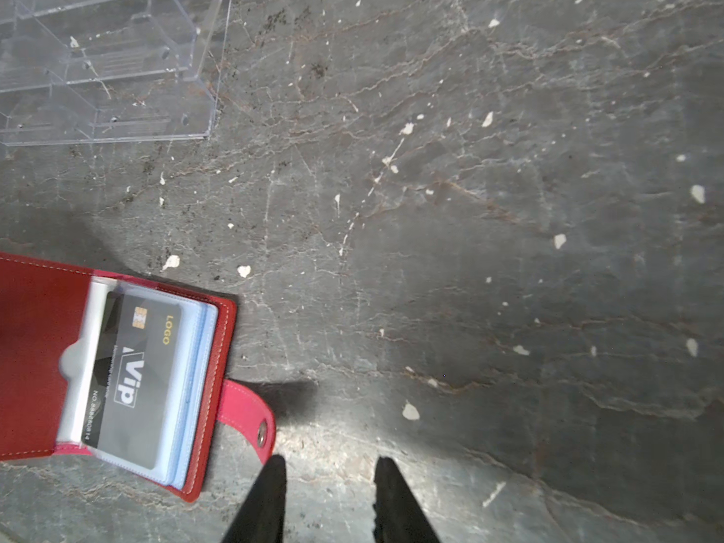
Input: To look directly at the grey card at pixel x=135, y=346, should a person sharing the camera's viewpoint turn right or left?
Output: left
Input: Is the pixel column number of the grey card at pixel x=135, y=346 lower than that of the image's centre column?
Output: yes
